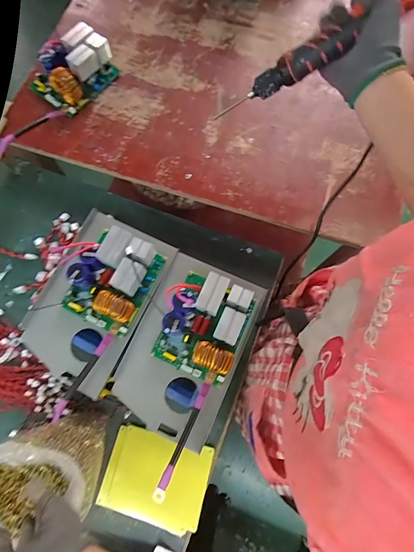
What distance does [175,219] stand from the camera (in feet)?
2.202

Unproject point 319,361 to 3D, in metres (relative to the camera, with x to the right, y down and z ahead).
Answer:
(0.097, 0.074, 0.282)

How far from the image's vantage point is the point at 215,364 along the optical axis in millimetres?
469

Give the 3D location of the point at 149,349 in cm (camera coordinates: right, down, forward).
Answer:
(-9.7, 12.3, 55.2)

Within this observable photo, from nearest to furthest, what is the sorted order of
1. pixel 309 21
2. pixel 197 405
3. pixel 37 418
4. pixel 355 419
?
pixel 355 419
pixel 197 405
pixel 37 418
pixel 309 21

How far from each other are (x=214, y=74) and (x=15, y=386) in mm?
712

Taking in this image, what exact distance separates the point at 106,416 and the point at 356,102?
604mm

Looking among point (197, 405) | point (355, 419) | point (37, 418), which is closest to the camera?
point (355, 419)

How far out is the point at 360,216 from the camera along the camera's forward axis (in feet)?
1.965

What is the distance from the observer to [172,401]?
1.685 feet

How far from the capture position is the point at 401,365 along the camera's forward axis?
19.9cm

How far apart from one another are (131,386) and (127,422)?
103 millimetres

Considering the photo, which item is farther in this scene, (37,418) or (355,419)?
(37,418)

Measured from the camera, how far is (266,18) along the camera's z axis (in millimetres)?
738

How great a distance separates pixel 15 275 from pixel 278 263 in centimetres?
51.9

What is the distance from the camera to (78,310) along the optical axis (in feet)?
1.713

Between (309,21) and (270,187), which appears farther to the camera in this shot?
(309,21)

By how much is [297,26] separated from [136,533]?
40.71 inches

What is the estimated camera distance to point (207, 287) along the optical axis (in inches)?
18.90

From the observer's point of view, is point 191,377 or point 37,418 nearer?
point 191,377

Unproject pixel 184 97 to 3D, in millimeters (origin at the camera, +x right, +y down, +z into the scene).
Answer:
(-47, -364, 672)

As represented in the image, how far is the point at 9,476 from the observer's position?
0.486 meters

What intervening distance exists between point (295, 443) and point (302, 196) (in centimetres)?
44.9
